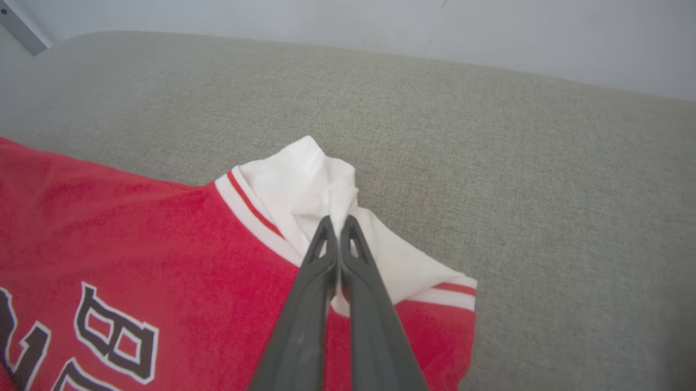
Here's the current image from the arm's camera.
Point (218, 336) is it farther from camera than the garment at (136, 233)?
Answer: Nope.
